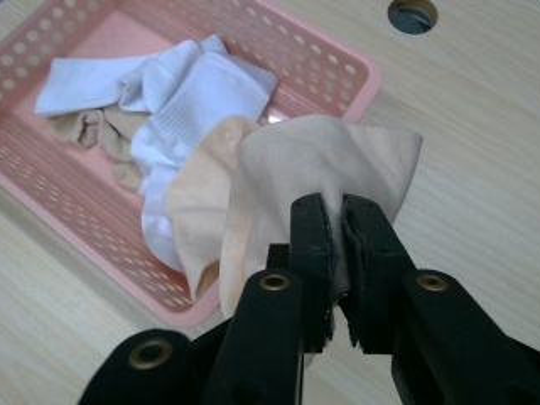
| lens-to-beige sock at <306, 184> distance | 13 centimeters |
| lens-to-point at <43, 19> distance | 33 centimeters |
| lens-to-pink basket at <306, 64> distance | 29 centimeters |
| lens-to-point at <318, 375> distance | 27 centimeters |
